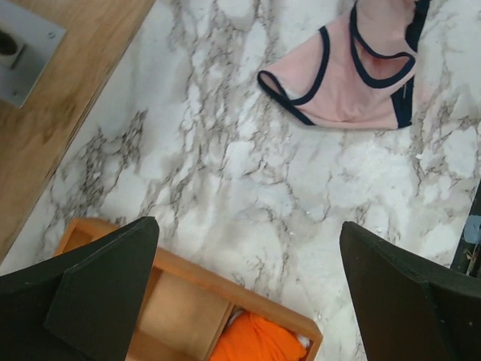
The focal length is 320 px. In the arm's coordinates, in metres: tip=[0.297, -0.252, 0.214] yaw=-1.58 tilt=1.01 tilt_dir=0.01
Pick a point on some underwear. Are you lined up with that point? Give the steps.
Underwear: pixel (348, 78)
Spot straight below the gripper: (256, 231)
Error right in the image: about 0.103 m
Error up in the image: about 0.170 m
Image right, in the arm's axes = (cos(yaw), sin(yaw)) = (cos(-1.58), sin(-1.58)) = (-0.009, -1.000)
Image up, in the arm's axes = (-sin(yaw), cos(yaw)) = (1.000, -0.009)
Move = error right * image right + error up * image up = 0.103 * (-0.009, -1.000) + 0.170 * (1.000, -0.009) = (0.169, -0.105) m
Goal = tip + move = (0.297, -0.252) + (0.169, -0.105) = (0.466, -0.357) m
Length of the move = sqrt(0.169^2 + (-0.105)^2) = 0.199 m
Lined up (within 0.02 m)? 0.199 >= 0.02, so no
